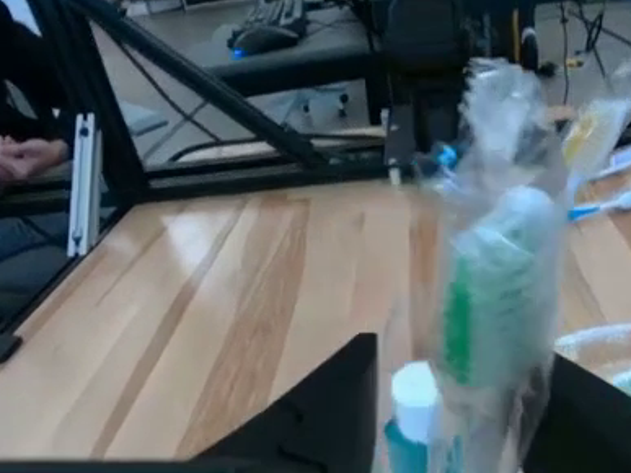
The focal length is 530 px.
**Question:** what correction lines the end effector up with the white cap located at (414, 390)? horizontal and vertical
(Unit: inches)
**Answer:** left by 0 in and down by 2 in

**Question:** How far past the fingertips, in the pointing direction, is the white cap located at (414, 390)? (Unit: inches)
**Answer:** 2 in

